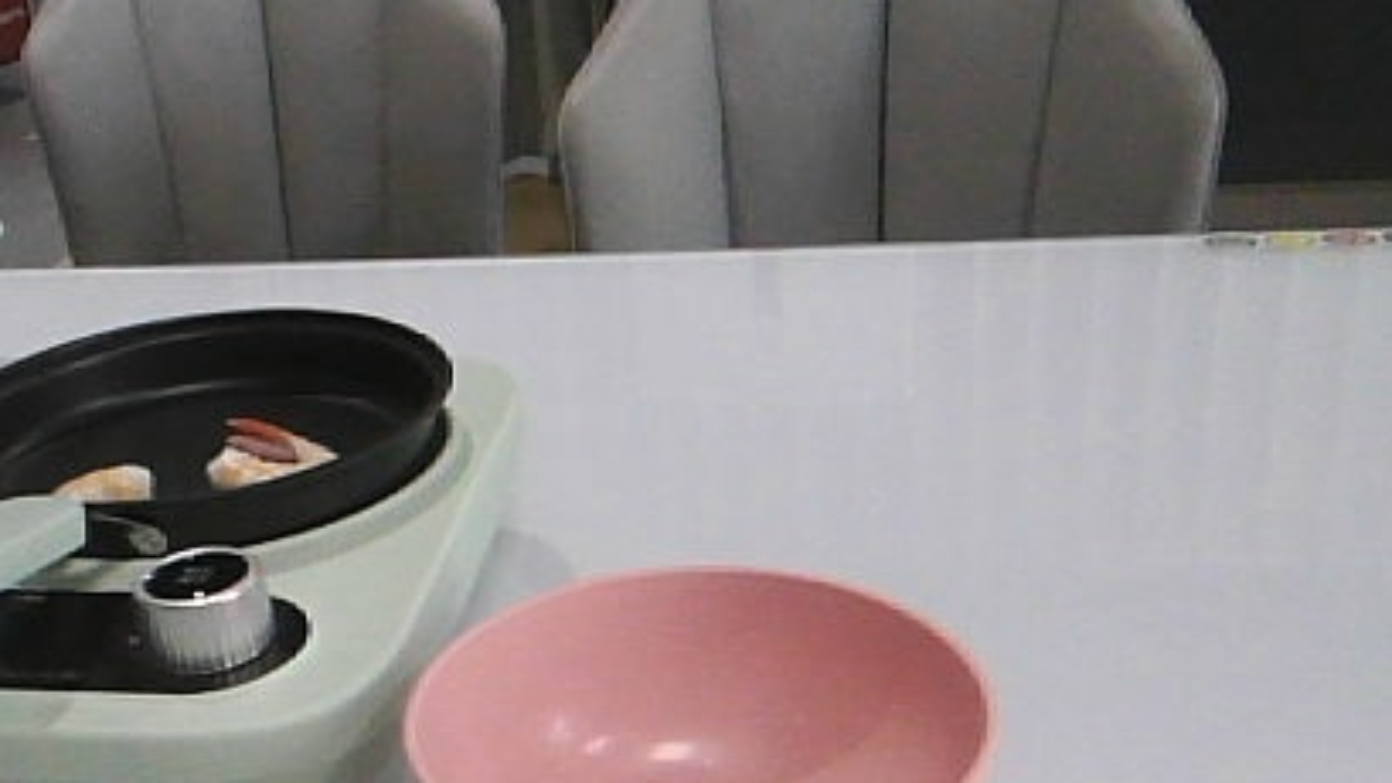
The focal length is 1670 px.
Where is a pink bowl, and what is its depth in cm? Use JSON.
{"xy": [709, 682], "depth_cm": 41.9}
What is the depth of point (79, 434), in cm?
57.0
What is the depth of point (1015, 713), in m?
0.473
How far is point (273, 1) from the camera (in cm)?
177.1
